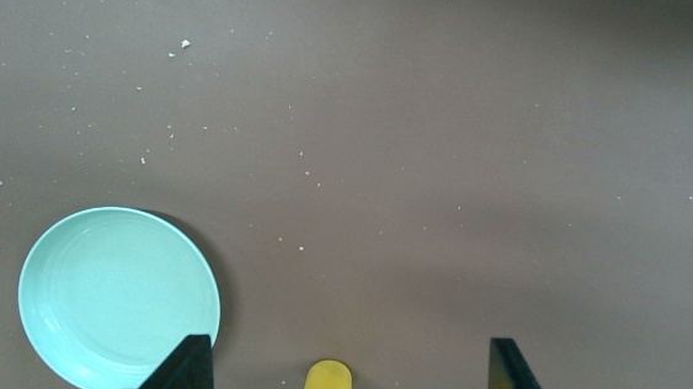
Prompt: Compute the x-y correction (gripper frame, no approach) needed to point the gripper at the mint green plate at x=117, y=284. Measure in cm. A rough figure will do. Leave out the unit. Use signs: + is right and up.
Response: (-26, -9)

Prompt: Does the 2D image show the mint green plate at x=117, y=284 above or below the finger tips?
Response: above

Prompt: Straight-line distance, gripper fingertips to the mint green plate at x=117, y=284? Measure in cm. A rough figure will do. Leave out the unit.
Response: 42

